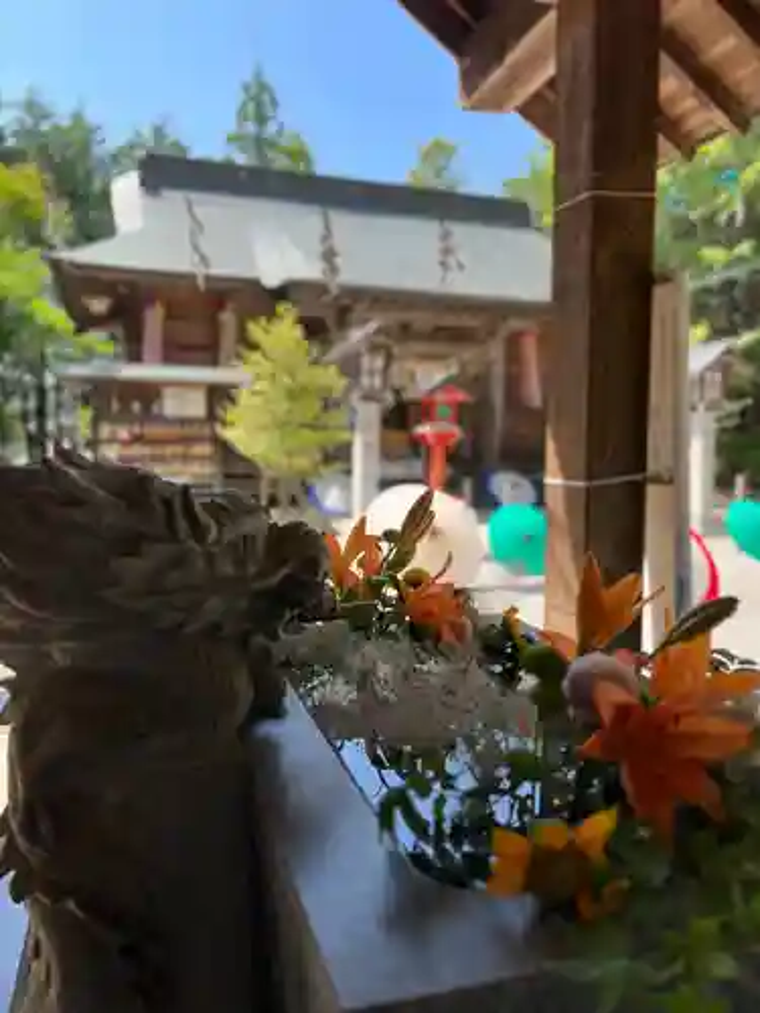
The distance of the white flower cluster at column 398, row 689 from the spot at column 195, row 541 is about 0.4m.
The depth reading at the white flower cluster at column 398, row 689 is 2.0m.
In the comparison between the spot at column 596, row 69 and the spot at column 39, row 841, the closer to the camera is the spot at column 39, row 841.
